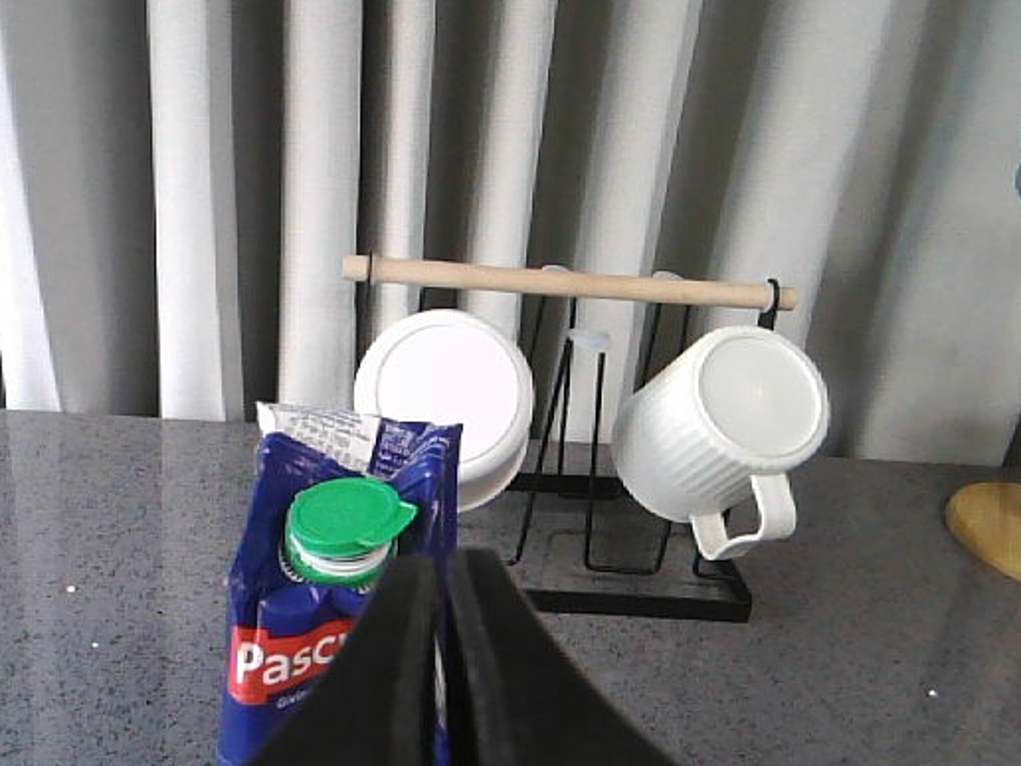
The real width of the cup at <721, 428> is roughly 0.113 m.
